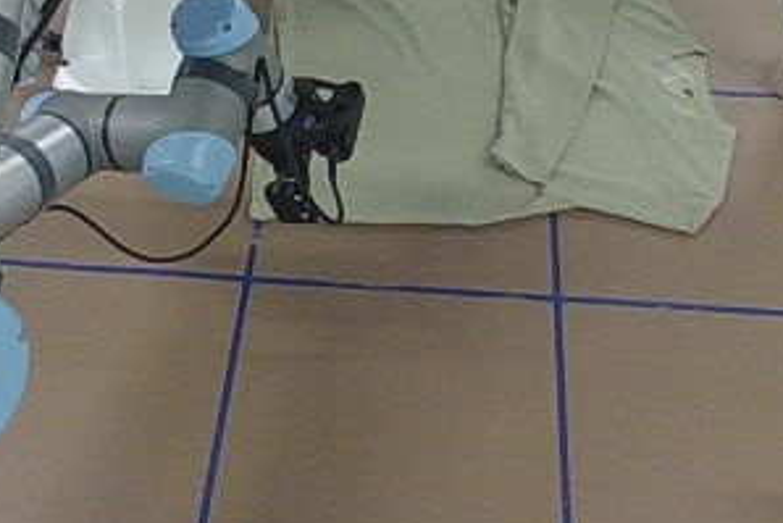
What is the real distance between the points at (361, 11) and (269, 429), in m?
0.76
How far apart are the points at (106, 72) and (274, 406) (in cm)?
62.5
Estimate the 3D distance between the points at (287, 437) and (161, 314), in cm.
24.2
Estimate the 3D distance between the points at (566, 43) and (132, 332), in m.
0.80
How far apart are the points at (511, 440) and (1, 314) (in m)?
0.67
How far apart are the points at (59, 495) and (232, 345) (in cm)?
26.6
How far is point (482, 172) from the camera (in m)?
1.37
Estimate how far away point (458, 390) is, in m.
1.16
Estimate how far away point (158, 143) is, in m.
0.87
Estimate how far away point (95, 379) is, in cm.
116.8
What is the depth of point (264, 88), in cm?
95.1
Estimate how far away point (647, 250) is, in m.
1.29
